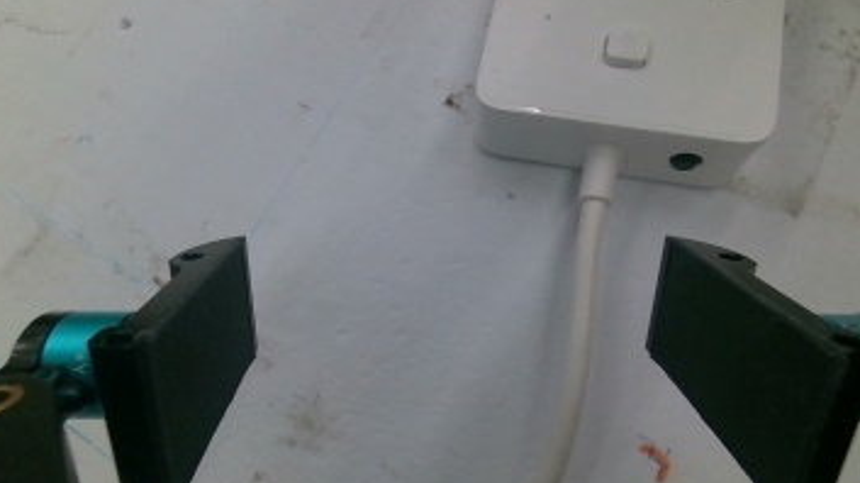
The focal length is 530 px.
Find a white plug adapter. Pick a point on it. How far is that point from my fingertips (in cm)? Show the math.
Where the fingertips would meet: at (449, 296), depth ≈ 11.4 cm
White plug adapter: at (632, 62), depth ≈ 15.7 cm
Forward = object depth − fingertip depth = 15.7 − 11.4 = 4.3 cm
Right of the fingertips ≈ 5.8 cm
Down from the fingertips ≈ -6.7 cm
Straight-line distance = √(forward² + right² + down²) = √(4.3² + 5.8² + (-6.7)²) = 9.8 cm
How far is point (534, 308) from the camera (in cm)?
17.1
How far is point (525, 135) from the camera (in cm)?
17.1
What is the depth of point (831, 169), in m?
0.170
